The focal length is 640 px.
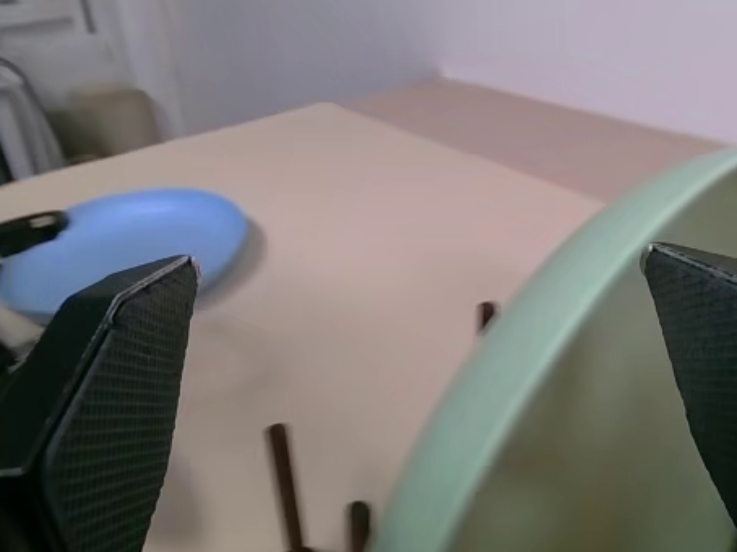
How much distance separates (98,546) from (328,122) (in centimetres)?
75.8

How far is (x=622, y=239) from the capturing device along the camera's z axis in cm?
10.5

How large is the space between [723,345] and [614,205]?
0.04 metres

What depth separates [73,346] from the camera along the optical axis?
0.07 meters

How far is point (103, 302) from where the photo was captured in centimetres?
7.3

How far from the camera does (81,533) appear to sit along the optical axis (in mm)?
63

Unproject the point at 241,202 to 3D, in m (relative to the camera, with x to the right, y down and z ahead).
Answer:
(-0.120, -0.070, 0.599)

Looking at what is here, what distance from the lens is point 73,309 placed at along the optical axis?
7.3cm

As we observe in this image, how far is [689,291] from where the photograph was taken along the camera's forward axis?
90 mm

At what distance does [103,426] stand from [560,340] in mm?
66

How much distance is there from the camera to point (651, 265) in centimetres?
10.1

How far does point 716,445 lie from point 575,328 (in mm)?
25

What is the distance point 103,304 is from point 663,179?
0.10m

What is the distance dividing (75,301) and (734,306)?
3.12 inches

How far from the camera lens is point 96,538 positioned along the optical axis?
66 mm

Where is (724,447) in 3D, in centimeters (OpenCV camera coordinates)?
(4.5, 2.2, 8.3)

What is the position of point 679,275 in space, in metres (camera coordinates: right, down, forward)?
(0.045, 0.000, 0.093)

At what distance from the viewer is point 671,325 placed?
3.79 inches
